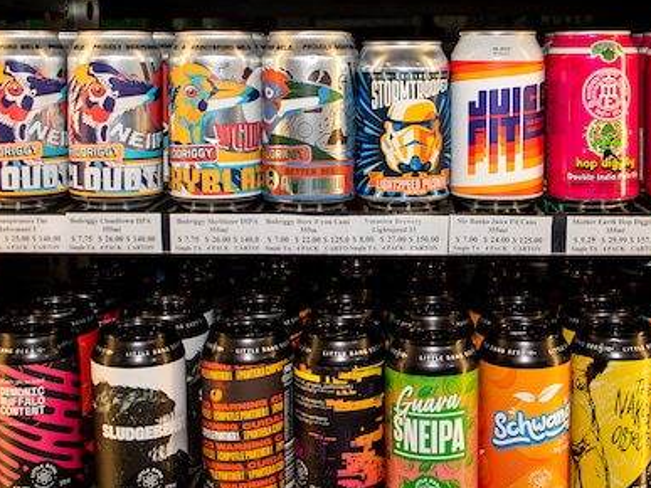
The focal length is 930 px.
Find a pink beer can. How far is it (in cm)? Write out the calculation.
Pixel: (592, 118)
Edge pixels: (592, 32), (594, 206)
Size in pixels = sqrt((594 - 592)^2 + (206 - 32)^2) = 174 px
True size: about 11.9 cm
Depth = focal length * true size / size in pixels = 930 * 11.9 / 174 = 63.6 cm
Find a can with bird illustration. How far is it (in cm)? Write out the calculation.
Pixel: (115, 118)
Edge pixels: (113, 31), (116, 207)
Size in pixels = sqrt((116 - 113)^2 + (207 - 31)^2) = 176 px
True size: about 12.1 cm
Depth = focal length * true size / size in pixels = 930 * 12.1 / 176 = 63.9 cm
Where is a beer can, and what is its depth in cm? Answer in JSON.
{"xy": [433, 419], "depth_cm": 61.7}
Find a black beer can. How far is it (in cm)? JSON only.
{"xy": [338, 414], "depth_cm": 62.3}
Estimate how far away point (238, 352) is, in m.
0.627
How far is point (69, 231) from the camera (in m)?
0.633
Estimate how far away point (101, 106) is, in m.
0.635
